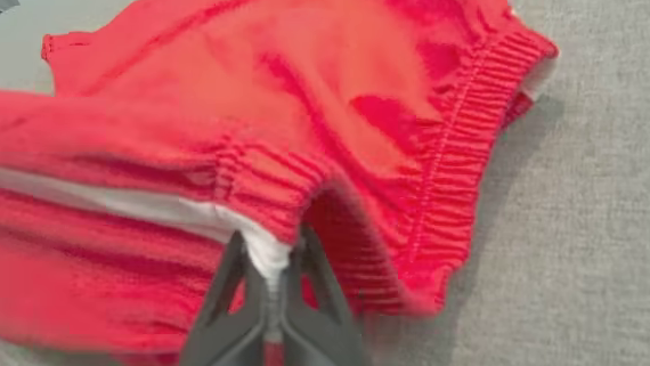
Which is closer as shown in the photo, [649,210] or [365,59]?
[649,210]

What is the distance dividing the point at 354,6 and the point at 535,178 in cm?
11.0

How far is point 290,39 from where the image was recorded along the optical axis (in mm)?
235

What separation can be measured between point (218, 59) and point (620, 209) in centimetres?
17.7

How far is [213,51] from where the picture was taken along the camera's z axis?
275 mm

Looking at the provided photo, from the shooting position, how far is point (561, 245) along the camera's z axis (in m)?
0.166

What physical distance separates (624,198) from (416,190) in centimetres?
5.7

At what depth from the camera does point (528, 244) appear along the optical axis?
0.554 feet

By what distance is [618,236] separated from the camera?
0.535 feet

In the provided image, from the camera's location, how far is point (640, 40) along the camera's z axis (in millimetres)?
213

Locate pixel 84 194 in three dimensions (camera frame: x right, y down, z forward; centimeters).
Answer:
(-6.2, 0.3, 14.1)

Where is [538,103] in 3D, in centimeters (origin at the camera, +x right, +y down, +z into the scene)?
(7.3, -2.7, 20.5)

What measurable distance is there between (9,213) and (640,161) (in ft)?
0.621

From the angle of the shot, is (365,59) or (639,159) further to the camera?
(365,59)

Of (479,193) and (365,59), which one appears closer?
(479,193)

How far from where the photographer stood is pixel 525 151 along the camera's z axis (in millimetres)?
192

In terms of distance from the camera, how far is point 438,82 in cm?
19.8

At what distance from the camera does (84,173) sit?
5.41 inches

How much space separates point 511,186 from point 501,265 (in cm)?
2.9

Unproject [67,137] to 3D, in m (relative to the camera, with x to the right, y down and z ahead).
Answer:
(-0.065, -0.012, 0.137)
